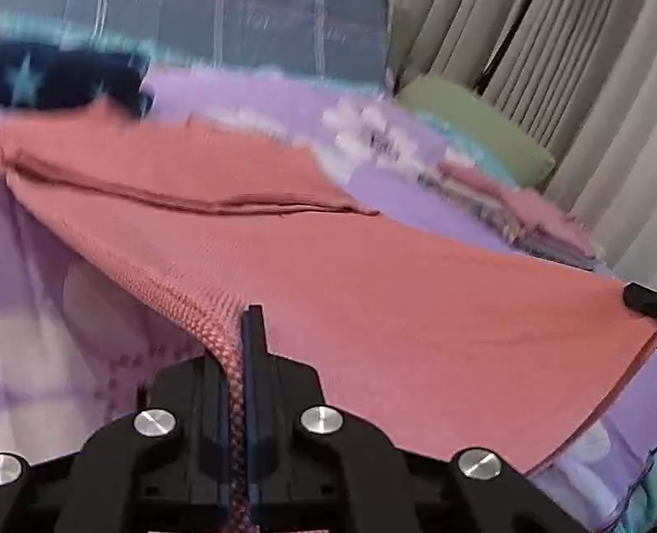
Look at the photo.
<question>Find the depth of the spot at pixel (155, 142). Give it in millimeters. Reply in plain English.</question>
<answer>In this image, the depth of the spot at pixel (155, 142) is roughly 509 millimeters.</answer>
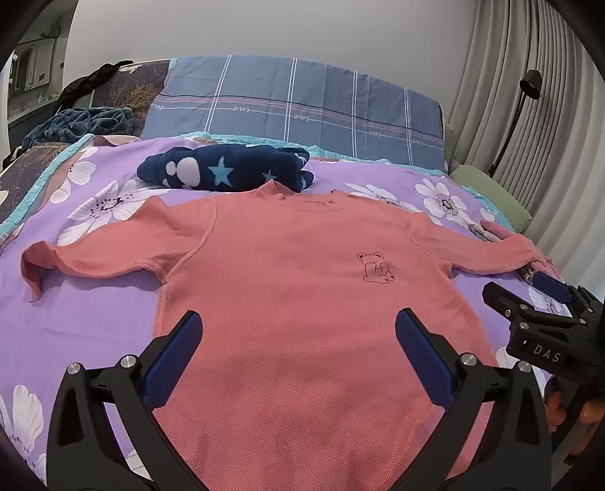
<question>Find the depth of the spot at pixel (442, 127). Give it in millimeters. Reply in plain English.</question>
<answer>In this image, the depth of the spot at pixel (442, 127) is roughly 1041 millimeters.</answer>
